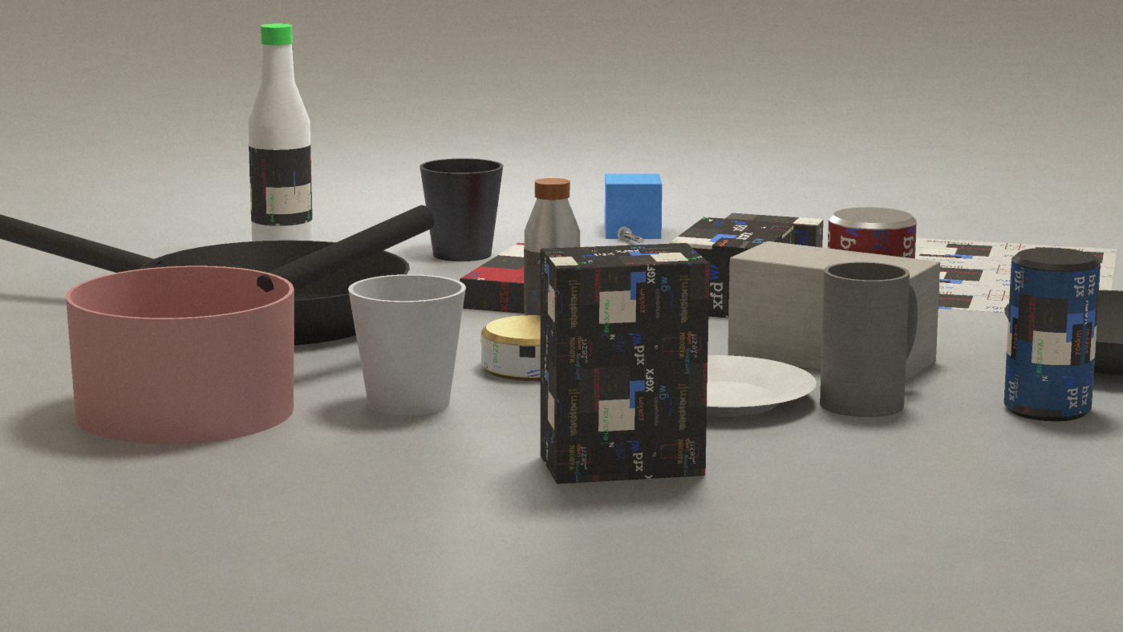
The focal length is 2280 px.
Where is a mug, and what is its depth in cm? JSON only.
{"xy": [866, 338], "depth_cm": 171.8}
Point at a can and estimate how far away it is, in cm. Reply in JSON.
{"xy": [1052, 334], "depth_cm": 170.4}
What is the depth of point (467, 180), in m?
2.213
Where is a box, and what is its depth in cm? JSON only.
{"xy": [623, 362], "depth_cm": 156.3}
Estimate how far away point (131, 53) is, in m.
3.712
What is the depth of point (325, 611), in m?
1.346
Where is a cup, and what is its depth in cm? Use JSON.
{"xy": [462, 206], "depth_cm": 222.3}
